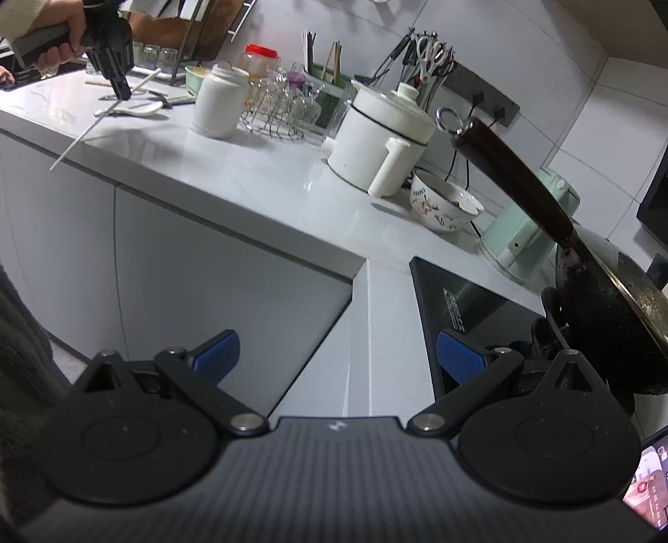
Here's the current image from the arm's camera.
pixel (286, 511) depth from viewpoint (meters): 0.033
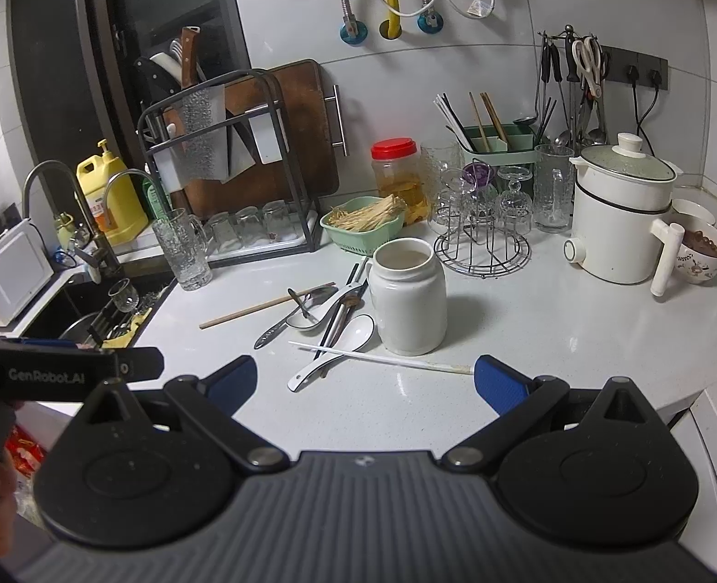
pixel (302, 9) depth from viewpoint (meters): 0.499
